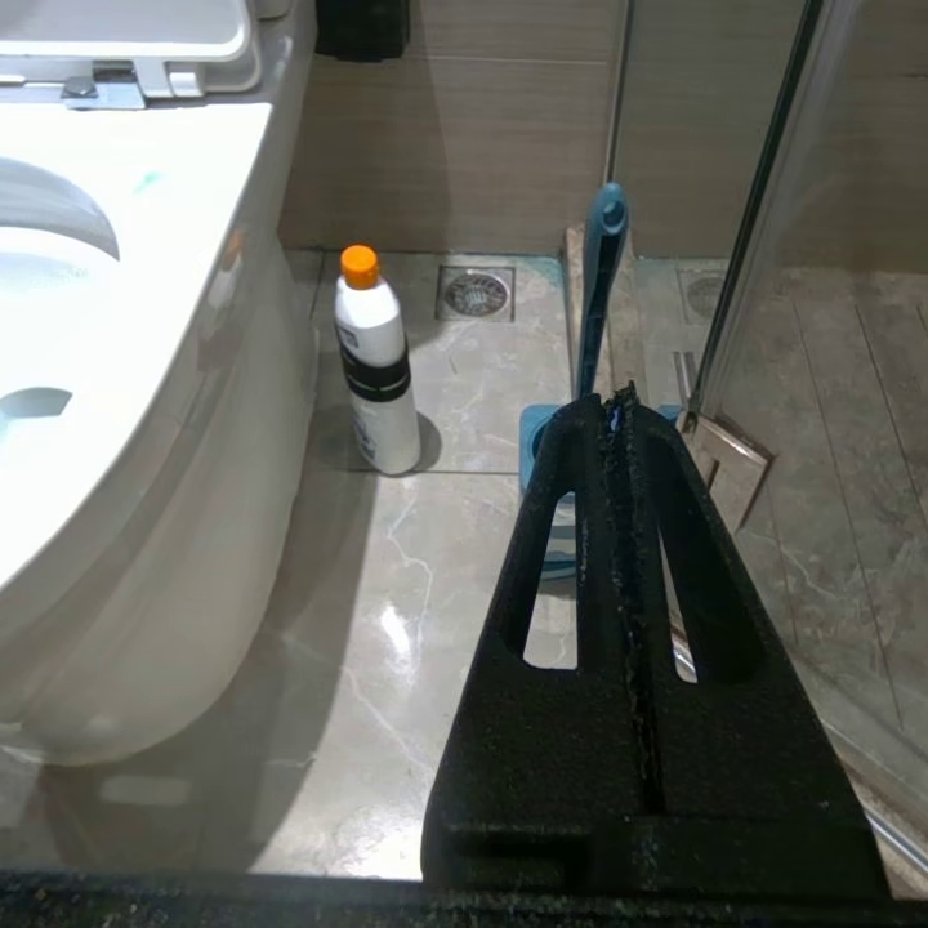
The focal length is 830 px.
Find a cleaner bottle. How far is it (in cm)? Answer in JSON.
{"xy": [374, 370], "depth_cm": 77.3}
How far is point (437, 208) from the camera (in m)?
1.05
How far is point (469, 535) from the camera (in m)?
0.86
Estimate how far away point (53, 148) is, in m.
0.56
